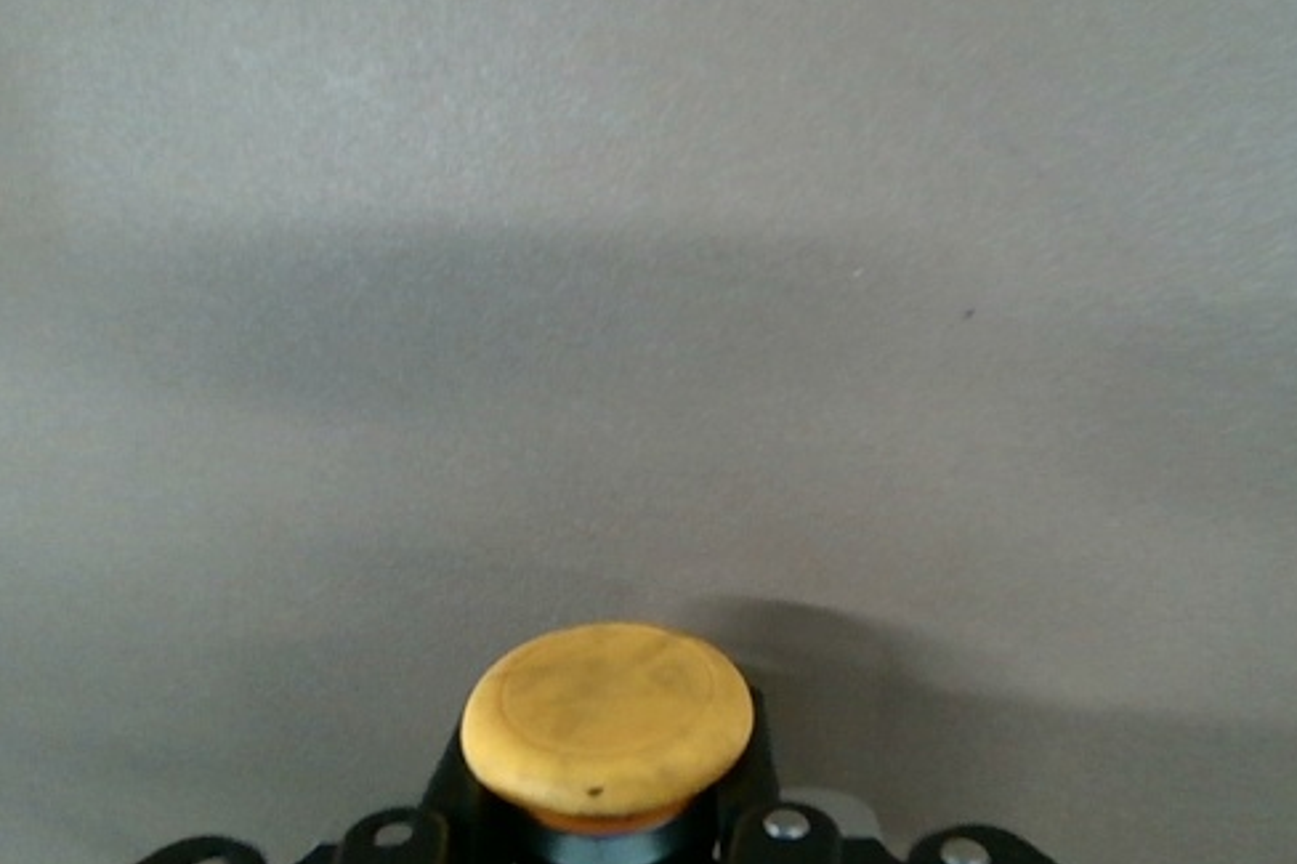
> Does the width of the button exceed 2.5 inches? (yes/no)
No.
